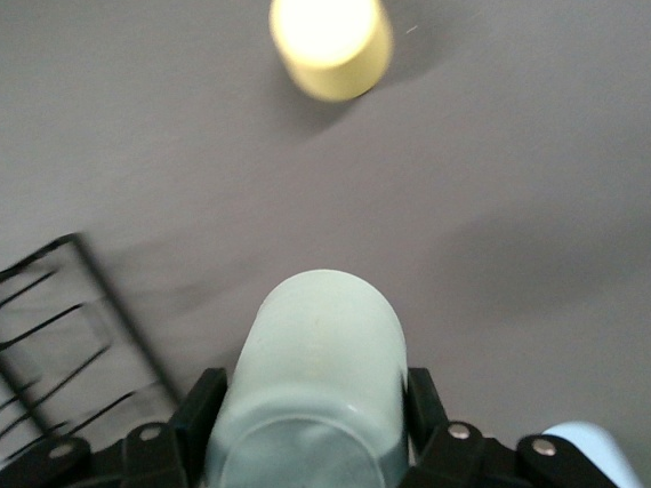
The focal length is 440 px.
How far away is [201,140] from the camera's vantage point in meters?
0.34

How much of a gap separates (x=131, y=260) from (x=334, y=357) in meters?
0.28

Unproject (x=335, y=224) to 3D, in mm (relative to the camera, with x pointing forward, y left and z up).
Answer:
(347, -8, 15)

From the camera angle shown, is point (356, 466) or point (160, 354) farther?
point (160, 354)

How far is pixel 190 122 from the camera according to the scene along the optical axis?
0.34 meters

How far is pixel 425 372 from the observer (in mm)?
151

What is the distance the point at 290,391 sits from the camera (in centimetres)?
12.2

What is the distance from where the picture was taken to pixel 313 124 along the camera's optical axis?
1.092 feet

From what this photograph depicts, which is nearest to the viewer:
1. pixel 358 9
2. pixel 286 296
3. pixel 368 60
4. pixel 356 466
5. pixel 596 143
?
pixel 356 466

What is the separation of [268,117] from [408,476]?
0.953ft

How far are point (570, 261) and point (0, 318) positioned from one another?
0.48 metres

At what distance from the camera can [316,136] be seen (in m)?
0.34

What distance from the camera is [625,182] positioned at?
0.32 m

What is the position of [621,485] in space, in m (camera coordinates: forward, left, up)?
(0.305, -0.208, -0.170)

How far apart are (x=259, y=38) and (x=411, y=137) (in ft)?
0.44

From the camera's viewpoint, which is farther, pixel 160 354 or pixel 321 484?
pixel 160 354

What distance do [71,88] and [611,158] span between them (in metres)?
0.41

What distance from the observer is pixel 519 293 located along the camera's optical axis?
34.4 centimetres

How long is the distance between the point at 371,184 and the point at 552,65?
0.15m

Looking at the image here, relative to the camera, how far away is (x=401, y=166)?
0.33 metres

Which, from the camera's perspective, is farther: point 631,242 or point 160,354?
point 160,354

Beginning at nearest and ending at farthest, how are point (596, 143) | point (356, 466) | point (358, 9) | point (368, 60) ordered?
1. point (356, 466)
2. point (358, 9)
3. point (368, 60)
4. point (596, 143)

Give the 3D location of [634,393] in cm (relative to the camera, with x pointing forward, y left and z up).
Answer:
(35.3, -25.2, -12.2)
